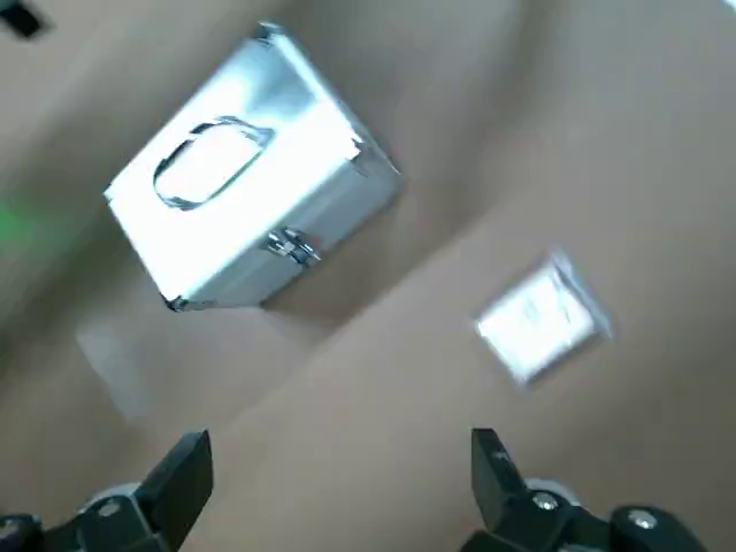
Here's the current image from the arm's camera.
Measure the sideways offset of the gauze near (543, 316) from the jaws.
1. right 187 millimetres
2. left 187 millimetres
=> 1
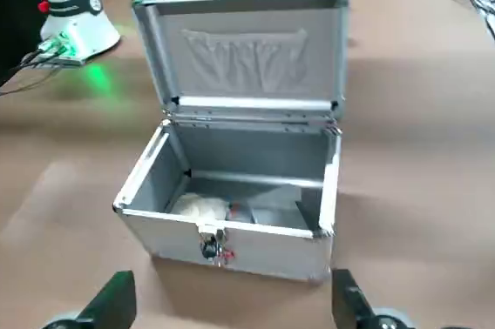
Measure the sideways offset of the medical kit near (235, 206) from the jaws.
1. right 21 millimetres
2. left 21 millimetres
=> 2
